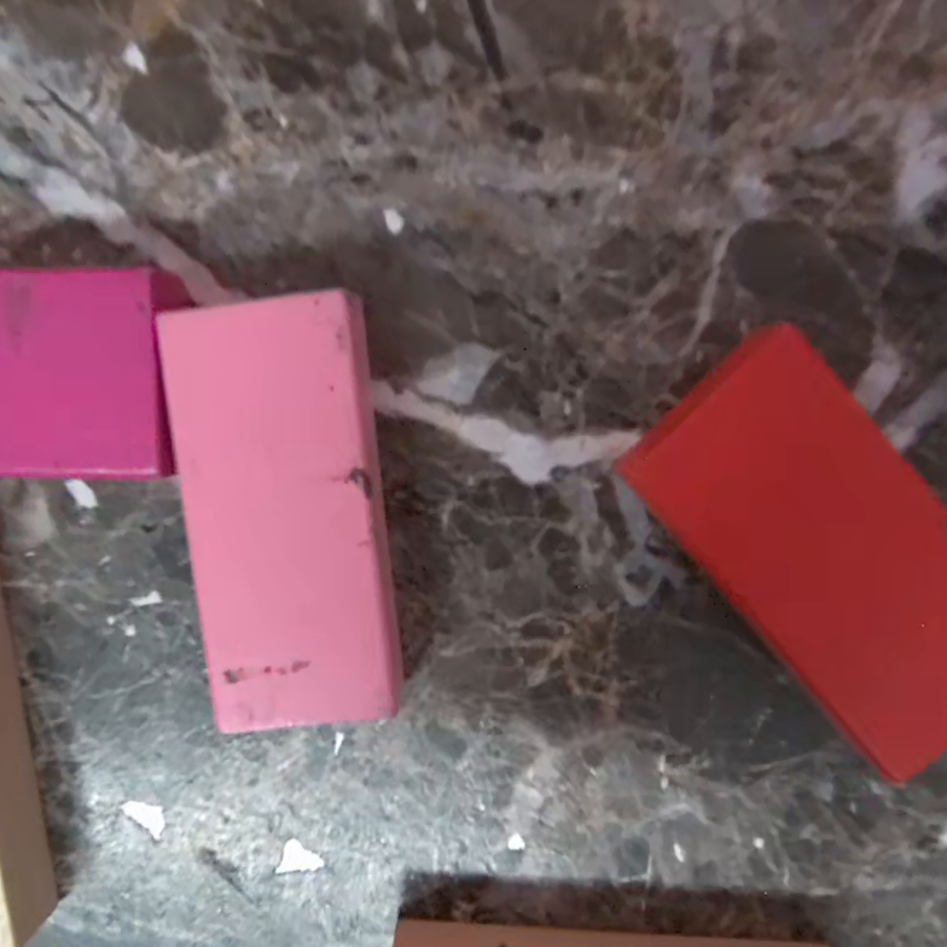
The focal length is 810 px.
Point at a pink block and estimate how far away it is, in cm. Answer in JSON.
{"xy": [266, 364], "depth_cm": 11.8}
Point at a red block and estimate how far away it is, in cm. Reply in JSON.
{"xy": [773, 478], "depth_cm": 11.6}
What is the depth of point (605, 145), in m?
0.125
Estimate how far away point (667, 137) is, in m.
0.124
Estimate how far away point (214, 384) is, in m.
0.119
